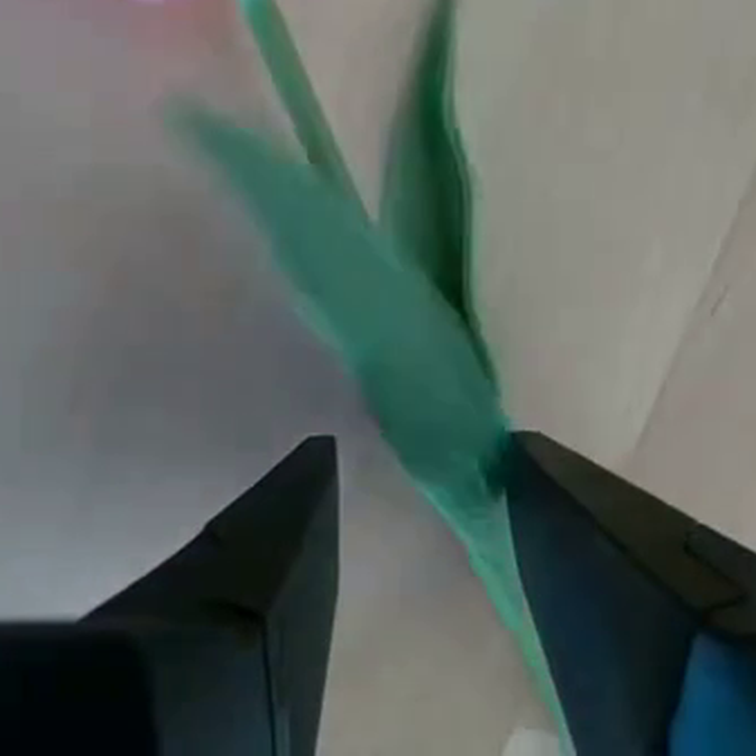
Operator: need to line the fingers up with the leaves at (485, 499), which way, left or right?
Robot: right
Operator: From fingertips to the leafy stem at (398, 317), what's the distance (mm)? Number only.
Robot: 24
